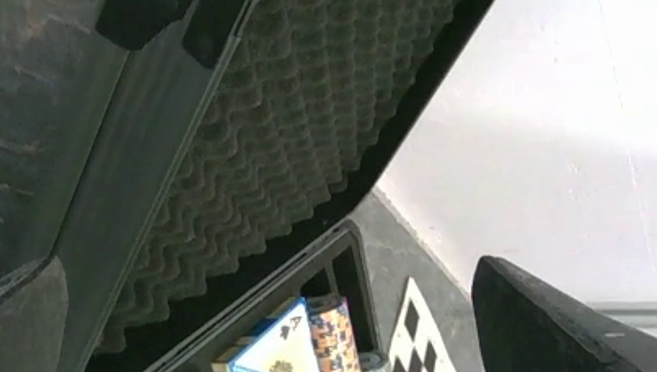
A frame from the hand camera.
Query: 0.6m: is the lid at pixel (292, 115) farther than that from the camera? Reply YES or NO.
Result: NO
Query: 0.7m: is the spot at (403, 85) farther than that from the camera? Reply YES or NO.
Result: NO
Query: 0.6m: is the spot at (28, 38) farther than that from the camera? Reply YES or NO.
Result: NO
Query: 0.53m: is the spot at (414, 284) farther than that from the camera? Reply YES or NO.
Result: YES
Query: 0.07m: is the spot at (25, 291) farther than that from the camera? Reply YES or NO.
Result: YES
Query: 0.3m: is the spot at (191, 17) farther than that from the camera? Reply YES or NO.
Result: NO
